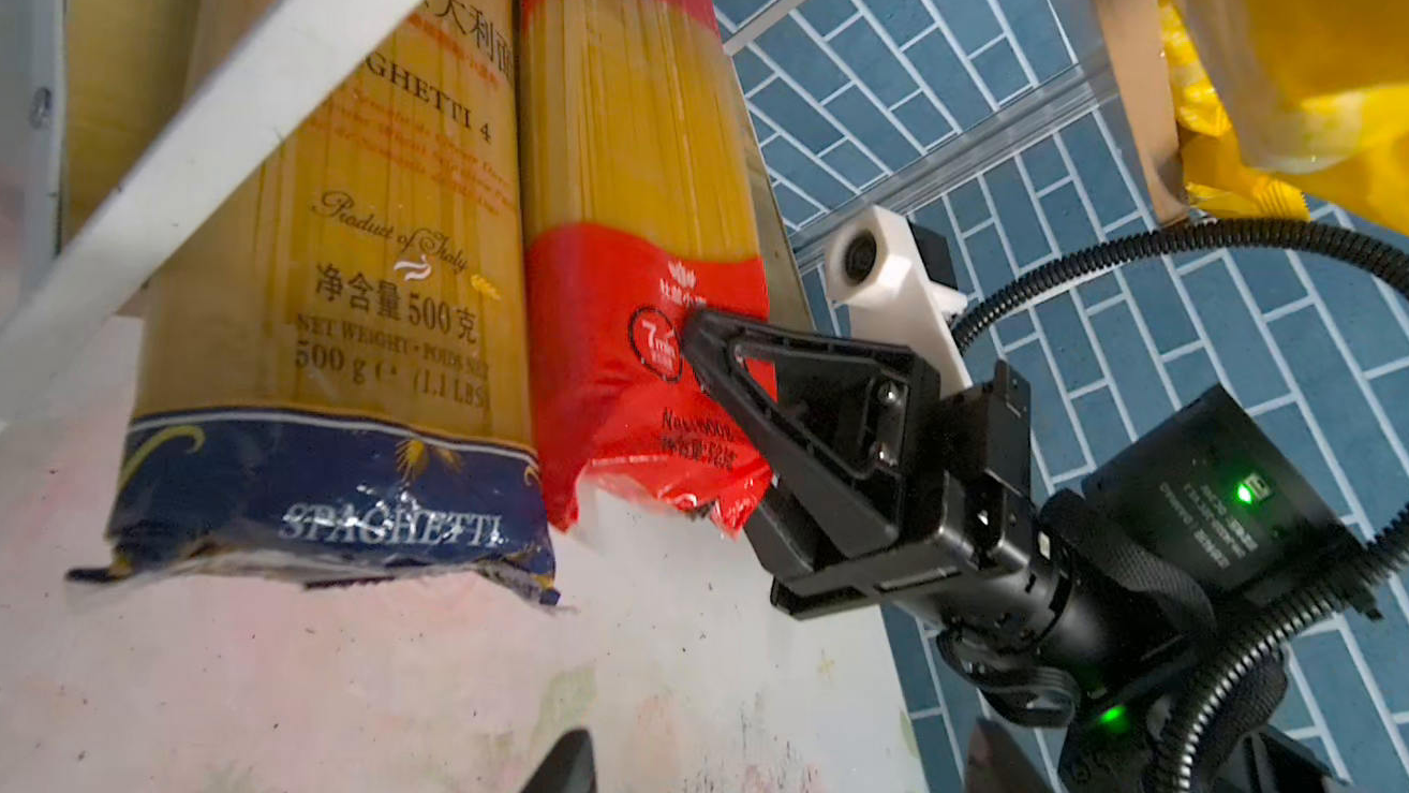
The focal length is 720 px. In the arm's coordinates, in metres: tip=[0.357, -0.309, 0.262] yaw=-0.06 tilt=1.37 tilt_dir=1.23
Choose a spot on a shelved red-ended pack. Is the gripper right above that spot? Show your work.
Shelved red-ended pack: pixel (631, 135)
Spot straight below the gripper: below the image
Gap right in the image ≈ -0.007 m
Gap up in the image ≈ 0.180 m
Image right, in the arm's axes = (cos(yaw), sin(yaw)) = (cos(-0.06), sin(-0.06)) = (0.998, -0.060)
Image up, in the arm's axes = (-sin(yaw), cos(yaw)) = (0.060, 0.998)
Move = gap right × image right + gap up × image up = -0.007 × (0.998, -0.060) + 0.180 × (0.060, 0.998) = (0.004, 0.180) m
Target = tip + move = (0.357, -0.309) + (0.004, 0.180) = (0.361, -0.129) m
Distance to move = √(0.004² + 0.180²) = 0.180 m
Lined up (within 0.02 m)? 0.180 ≥ 0.02, so no
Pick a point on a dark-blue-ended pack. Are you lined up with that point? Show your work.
Dark-blue-ended pack: pixel (353, 192)
Spot straight below the gripper: below the image
Gap right in the image ≈ -0.062 m
Gap up in the image ≈ 0.098 m
Image right, in the arm's axes = (cos(yaw), sin(yaw)) = (cos(-0.06), sin(-0.06)) = (0.998, -0.060)
Image up, in the arm's axes = (-sin(yaw), cos(yaw)) = (0.060, 0.998)
Move = gap right × image right + gap up × image up = -0.062 × (0.998, -0.060) + 0.098 × (0.060, 0.998) = (-0.056, 0.102) m
Target = tip + move = (0.357, -0.309) + (-0.056, 0.102) = (0.301, -0.207) m
Distance to move = √((-0.056)² + 0.102²) = 0.116 m
Lined up (within 0.02 m)? 0.116 ≥ 0.02, so no
